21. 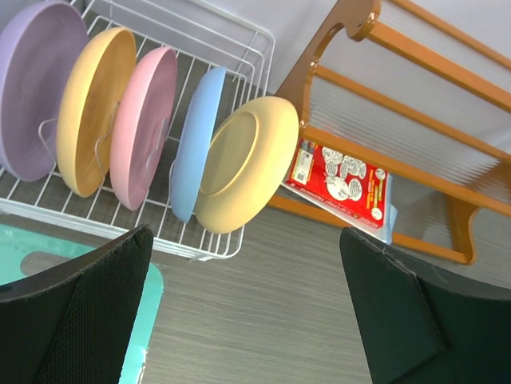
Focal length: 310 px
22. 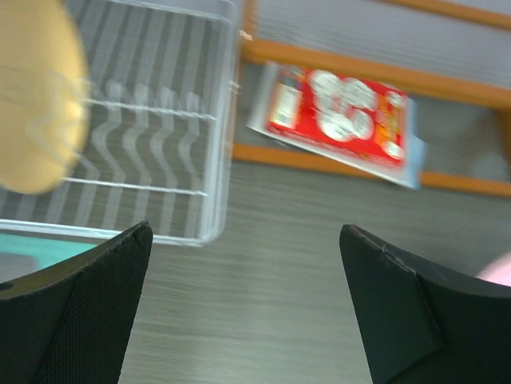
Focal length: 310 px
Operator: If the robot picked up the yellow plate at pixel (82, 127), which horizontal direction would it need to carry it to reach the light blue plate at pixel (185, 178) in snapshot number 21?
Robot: Right
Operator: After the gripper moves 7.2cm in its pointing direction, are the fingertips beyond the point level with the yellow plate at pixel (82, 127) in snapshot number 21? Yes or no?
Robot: No
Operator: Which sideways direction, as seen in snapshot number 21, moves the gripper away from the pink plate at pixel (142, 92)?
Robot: Right
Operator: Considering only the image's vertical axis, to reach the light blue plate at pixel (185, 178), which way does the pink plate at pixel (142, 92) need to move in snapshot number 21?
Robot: Down
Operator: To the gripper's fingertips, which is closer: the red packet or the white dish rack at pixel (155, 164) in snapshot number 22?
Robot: The white dish rack
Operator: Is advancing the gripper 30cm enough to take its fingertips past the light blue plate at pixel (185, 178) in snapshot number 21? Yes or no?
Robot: Yes
